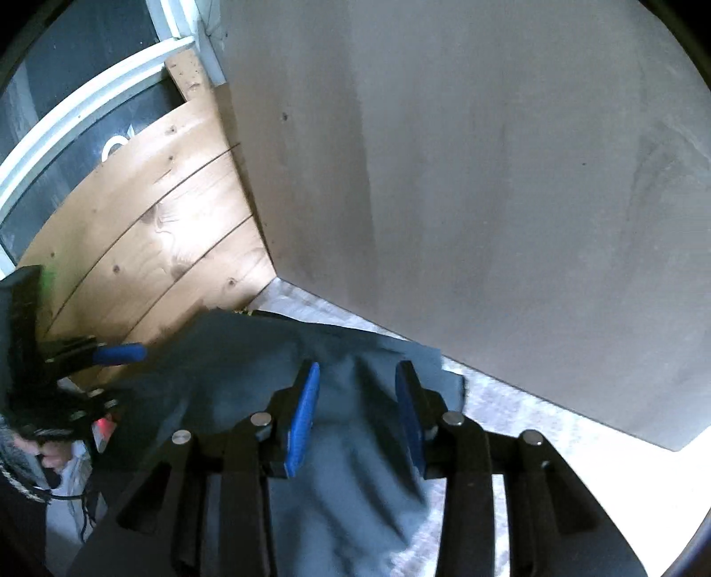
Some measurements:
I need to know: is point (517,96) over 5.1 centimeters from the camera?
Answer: yes
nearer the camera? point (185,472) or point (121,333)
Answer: point (185,472)
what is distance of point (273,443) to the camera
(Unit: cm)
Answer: 6.4 centimeters
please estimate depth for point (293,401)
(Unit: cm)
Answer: 8.1 centimeters
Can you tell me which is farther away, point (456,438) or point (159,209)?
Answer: point (159,209)
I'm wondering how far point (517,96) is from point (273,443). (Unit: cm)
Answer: 22.7 centimeters
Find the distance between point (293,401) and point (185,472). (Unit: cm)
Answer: 4.2 centimeters
